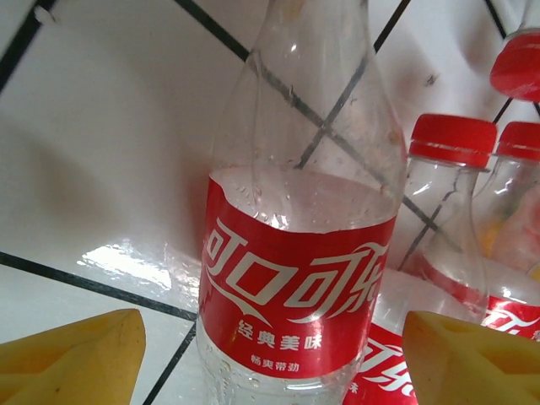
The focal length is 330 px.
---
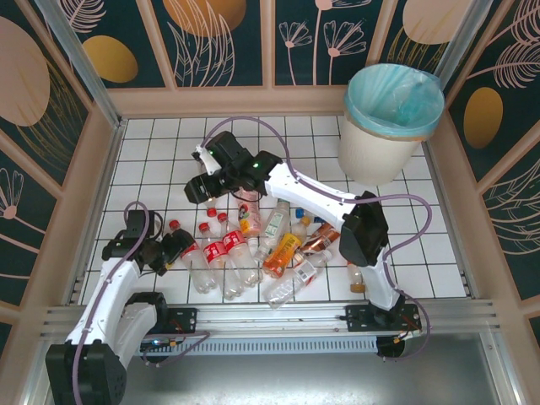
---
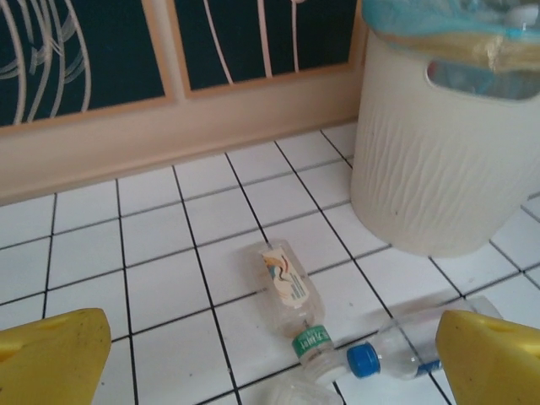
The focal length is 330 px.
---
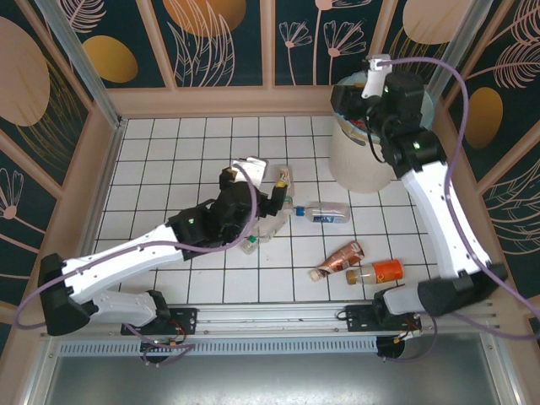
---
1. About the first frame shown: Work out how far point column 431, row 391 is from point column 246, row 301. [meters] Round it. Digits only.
0.05
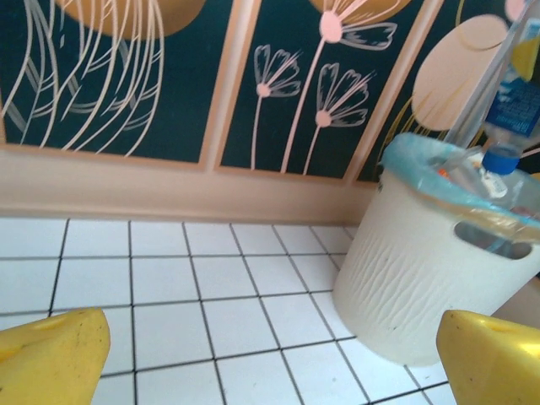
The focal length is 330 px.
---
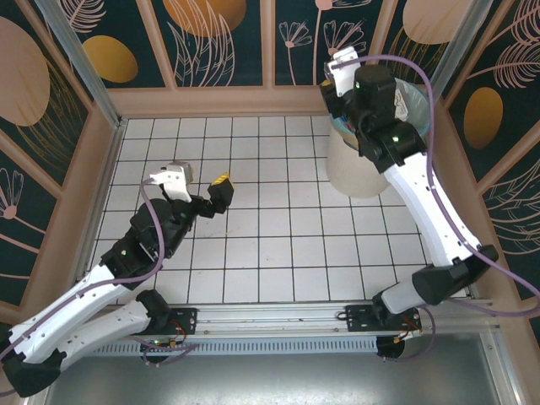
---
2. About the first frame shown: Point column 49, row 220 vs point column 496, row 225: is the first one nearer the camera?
Yes
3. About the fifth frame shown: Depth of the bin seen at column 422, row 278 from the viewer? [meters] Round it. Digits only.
0.44
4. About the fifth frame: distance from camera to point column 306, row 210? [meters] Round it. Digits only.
0.82
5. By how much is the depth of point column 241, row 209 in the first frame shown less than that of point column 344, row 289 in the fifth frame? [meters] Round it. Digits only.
0.48
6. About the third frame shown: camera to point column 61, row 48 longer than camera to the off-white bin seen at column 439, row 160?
Yes
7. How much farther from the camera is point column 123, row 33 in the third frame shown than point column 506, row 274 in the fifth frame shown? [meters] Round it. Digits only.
0.07
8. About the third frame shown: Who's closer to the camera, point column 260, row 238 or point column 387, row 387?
point column 387, row 387
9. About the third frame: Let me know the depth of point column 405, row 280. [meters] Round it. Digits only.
0.44
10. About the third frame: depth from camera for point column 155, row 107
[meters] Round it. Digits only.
0.57
